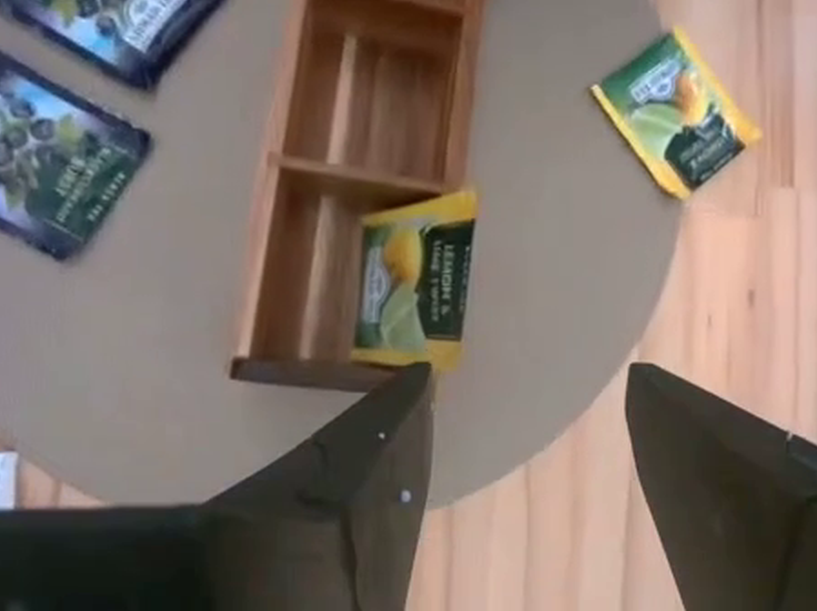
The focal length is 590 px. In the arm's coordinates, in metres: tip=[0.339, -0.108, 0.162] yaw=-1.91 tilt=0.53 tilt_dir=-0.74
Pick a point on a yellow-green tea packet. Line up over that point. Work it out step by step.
Yellow-green tea packet: at (419, 237)
Where the gripper would land: (424, 368)
Offset right in the image ≈ -0.009 m
Offset up in the image ≈ 0.052 m
Image right, in the arm's axes = (cos(yaw), sin(yaw)) = (cos(-1.91), sin(-1.91)) = (-0.333, -0.943)
Image up, in the arm's axes = (-sin(yaw), cos(yaw)) = (0.943, -0.333)
Move = offset right * image right + offset up * image up = -0.009 * (-0.333, -0.943) + 0.052 * (0.943, -0.333) = (0.052, -0.009) m
New position = tip + move = (0.339, -0.108) + (0.052, -0.009) = (0.391, -0.117) m
Distance to move = sqrt(0.052^2 + (-0.009)^2) = 0.053 m
Lined up before the move (within 0.02 m)? 0.053 >= 0.02, so no
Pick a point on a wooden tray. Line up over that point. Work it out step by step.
Wooden tray: at (366, 140)
Where the gripper would land: (424, 368)
Offset right in the image ≈ -0.030 m
Offset up in the image ≈ 0.105 m
Image right, in the arm's axes = (cos(yaw), sin(yaw)) = (cos(-1.91), sin(-1.91)) = (-0.333, -0.943)
Image up, in the arm's axes = (-sin(yaw), cos(yaw)) = (0.943, -0.333)
Move = offset right * image right + offset up * image up = -0.030 * (-0.333, -0.943) + 0.105 * (0.943, -0.333) = (0.109, -0.007) m
New position = tip + move = (0.339, -0.108) + (0.109, -0.007) = (0.448, -0.115) m
Distance to move = sqrt(0.109^2 + (-0.007)^2) = 0.109 m
Lined up before the move (within 0.02 m)? 0.109 >= 0.02, so no
